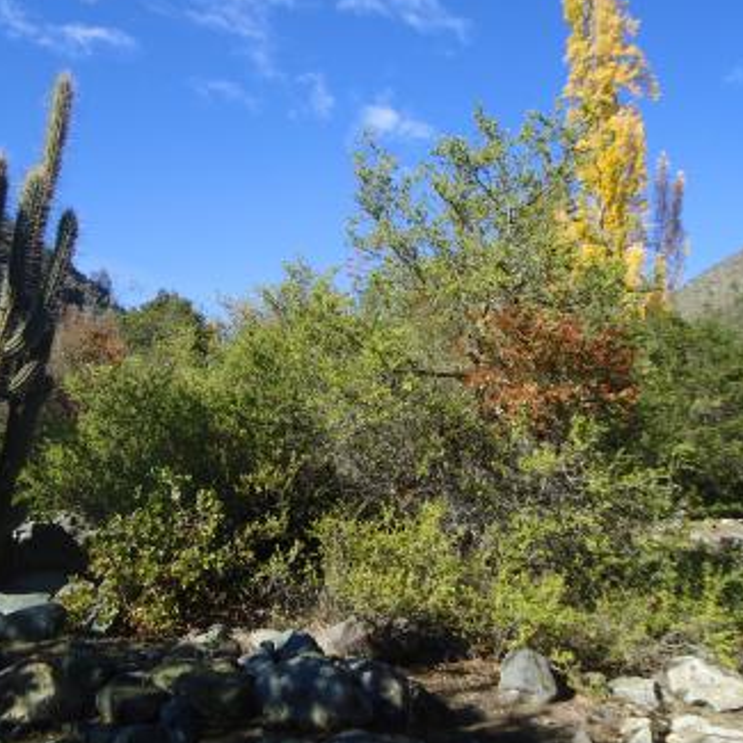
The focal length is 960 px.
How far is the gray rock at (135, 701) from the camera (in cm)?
476.6
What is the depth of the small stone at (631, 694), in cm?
510.5
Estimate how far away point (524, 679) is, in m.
5.215
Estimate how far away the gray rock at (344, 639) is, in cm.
578.5
